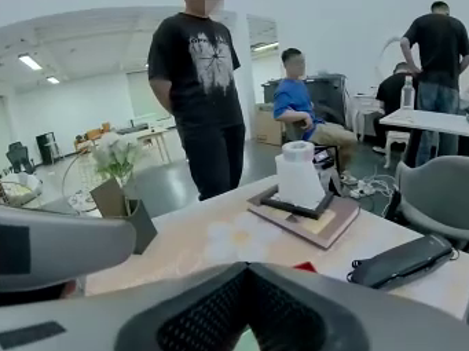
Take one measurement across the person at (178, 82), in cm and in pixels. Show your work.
Actual size ≈ 39.1 cm
Edges: (149, 87), (232, 73)
Size in pixels = sqrt((232 - 149)^2 + (87 - 73)^2) = 84 px
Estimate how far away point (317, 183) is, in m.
0.451
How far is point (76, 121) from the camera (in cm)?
377.4
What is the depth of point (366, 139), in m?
2.861
